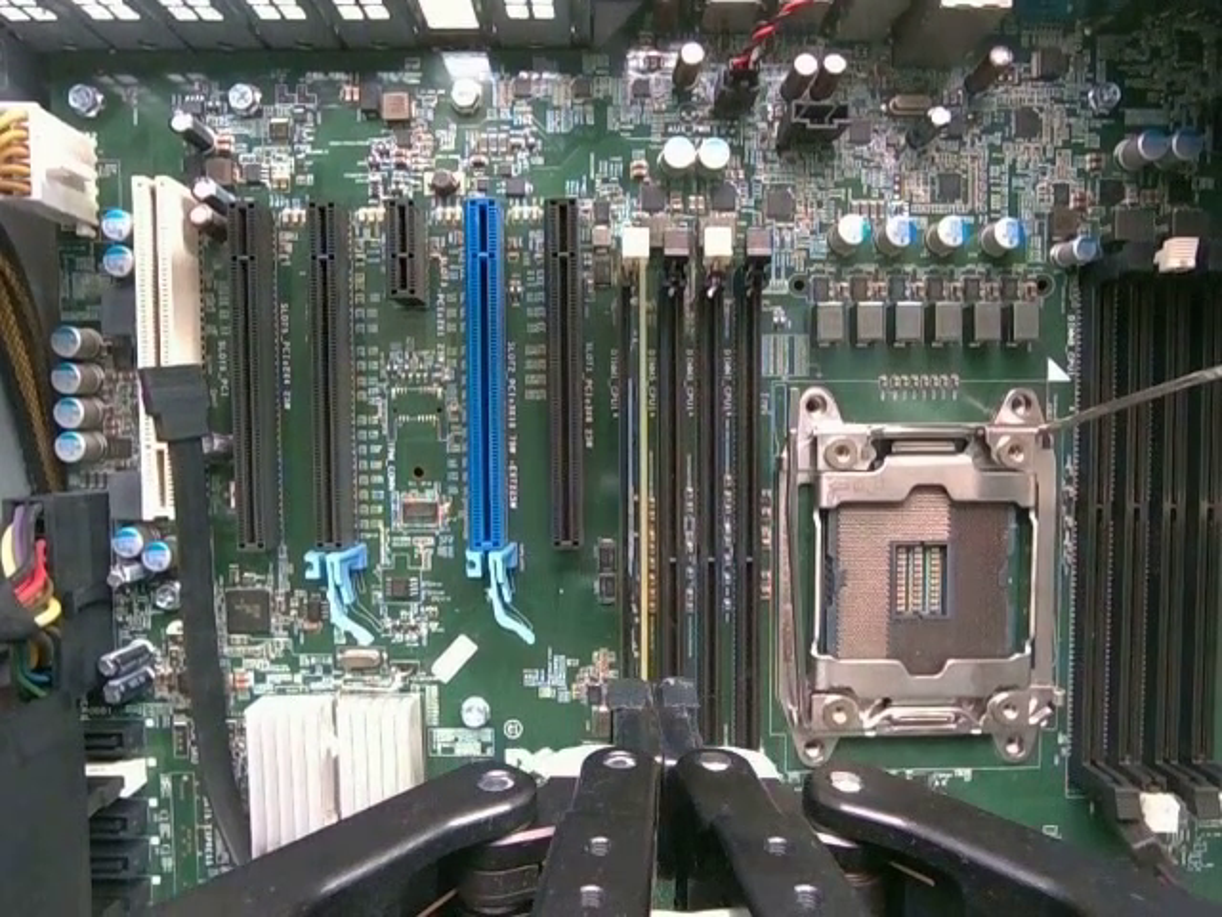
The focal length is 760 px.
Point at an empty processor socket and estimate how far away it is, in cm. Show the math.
Position in the image: (921, 575)
Opposite edges: (914, 425), (919, 734)
Size in pixels = sqrt((919 - 914)**2 + (734 - 425)**2) = 309 px
True size ~ 8.3 cm
Distance from the camera = focal length * true size / size in pixels = 760 * 8.3 / 309 = 20.4 cm
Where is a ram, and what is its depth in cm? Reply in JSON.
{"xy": [646, 497], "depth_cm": 20.0}
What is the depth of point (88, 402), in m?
0.197
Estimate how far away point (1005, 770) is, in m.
0.208
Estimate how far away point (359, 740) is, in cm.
19.7
